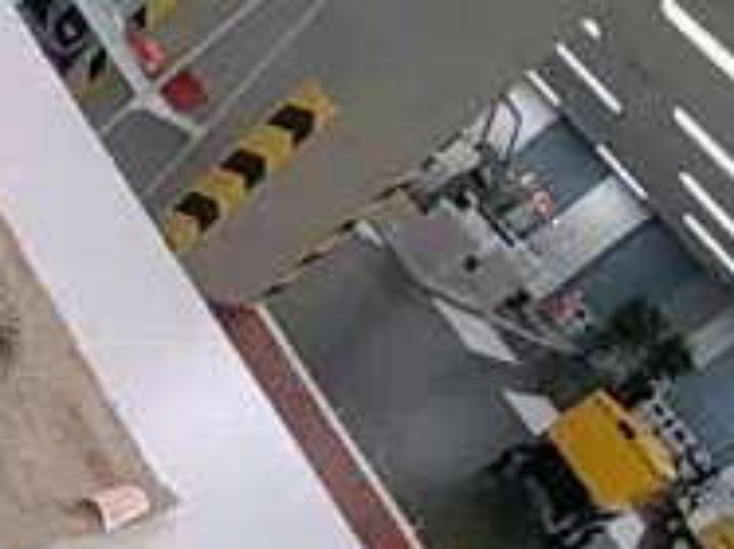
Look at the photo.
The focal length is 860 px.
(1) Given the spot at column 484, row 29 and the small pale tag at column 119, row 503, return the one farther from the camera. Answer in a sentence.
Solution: Out of the spot at column 484, row 29 and the small pale tag at column 119, row 503, the one further from the camera is the spot at column 484, row 29.
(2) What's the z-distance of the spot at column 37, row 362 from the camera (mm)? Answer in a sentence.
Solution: The z-distance from the camera to the spot at column 37, row 362 is 375 millimeters.
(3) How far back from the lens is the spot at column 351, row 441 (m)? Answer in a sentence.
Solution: The z-distance from the camera to the spot at column 351, row 441 is 3.246 meters.
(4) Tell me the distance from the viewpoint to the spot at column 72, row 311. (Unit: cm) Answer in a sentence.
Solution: Relative to the camera, the spot at column 72, row 311 sits at a depth of 45.3 centimeters.
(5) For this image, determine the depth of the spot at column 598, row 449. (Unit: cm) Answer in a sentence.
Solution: The spot at column 598, row 449 appears at a camera distance of 456.8 centimeters.
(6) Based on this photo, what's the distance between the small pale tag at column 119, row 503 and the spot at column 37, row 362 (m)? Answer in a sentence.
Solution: The vector from the small pale tag at column 119, row 503 to the spot at column 37, row 362 has a length of 0.078 meters.
